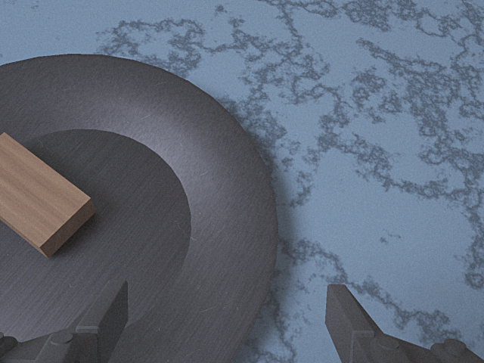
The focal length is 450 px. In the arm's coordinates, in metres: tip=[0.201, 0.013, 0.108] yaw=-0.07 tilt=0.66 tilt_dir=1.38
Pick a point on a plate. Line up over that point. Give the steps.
Plate: pixel (148, 205)
Where the gripper would land if lowered straight down: (207, 347)
Offset right in the image ≈ -0.039 m
Offset up in the image ≈ 0.080 m
Image right, in the arm's axes = (cos(yaw), sin(yaw)) = (cos(-0.07), sin(-0.07)) = (0.998, -0.070)
Image up, in the arm's axes = (-sin(yaw), cos(yaw)) = (0.070, 0.998)
Move = offset right · image right + offset up · image up = -0.039 · (0.998, -0.070) + 0.080 · (0.070, 0.998) = (-0.033, 0.083) m
New position = tip + move = (0.201, 0.013) + (-0.033, 0.083) = (0.168, 0.096) m
Length of the move = √((-0.033)² + 0.083²) = 0.089 m
Lined up to begin with (within 0.02 m)? 0.089 ≥ 0.02, so no
